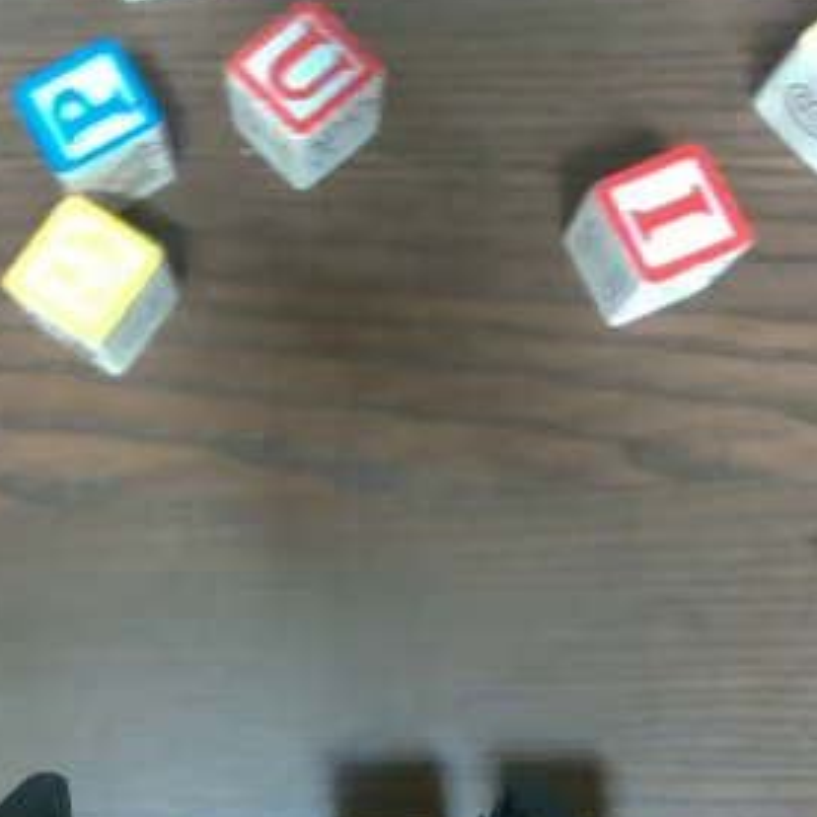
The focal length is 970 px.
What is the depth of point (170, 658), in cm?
25.5
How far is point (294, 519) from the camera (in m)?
0.258
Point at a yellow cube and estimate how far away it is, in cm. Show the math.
Position in the image: (90, 279)
Edges: (36, 237), (157, 327)
Apparent span = sqrt((157 - 36)**2 + (327 - 237)**2) = 151 px
Actual span ~ 3.9 cm
Depth = focal length * actual span / apparent span = 970 * 3.9 / 151 = 25.1 cm
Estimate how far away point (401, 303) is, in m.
0.265
